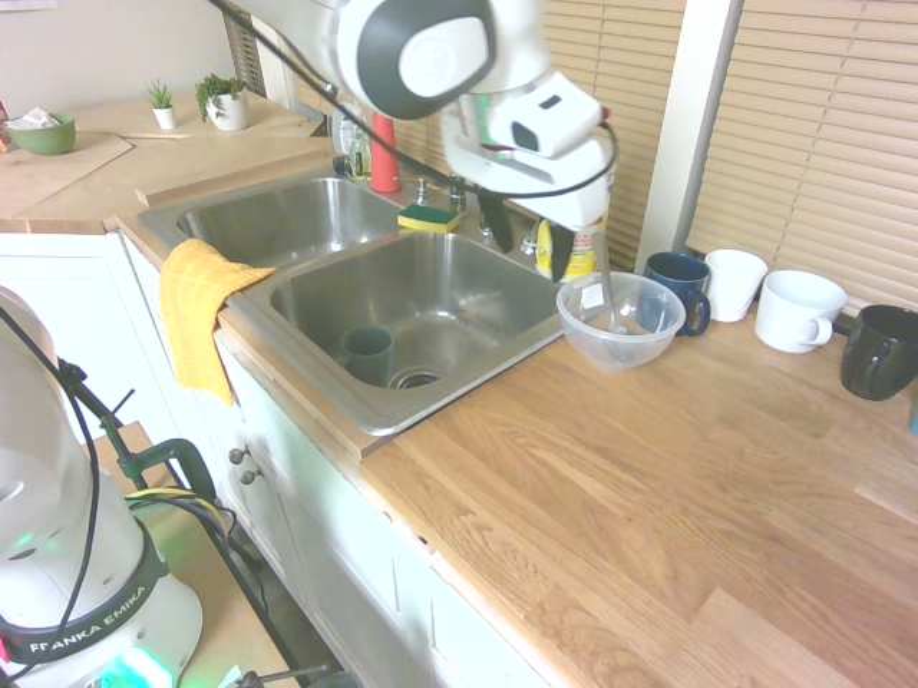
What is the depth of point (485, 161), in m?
0.563
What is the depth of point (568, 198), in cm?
49.2
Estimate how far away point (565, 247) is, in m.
0.568
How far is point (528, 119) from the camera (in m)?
0.455
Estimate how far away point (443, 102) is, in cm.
41.1
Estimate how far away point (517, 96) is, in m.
0.459
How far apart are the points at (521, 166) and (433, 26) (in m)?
0.174
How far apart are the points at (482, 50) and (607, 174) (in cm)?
15.2
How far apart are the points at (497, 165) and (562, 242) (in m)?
0.100
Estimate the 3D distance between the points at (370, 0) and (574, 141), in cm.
18.4
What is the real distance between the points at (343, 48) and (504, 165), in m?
0.192
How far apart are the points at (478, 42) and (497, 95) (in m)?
0.065
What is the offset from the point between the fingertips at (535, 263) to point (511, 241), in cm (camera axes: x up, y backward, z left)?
2.8, -1.7, 2.6
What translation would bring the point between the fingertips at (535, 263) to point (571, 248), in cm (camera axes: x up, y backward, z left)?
0.6, 6.3, -2.8
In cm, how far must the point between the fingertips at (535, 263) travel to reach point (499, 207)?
7.6
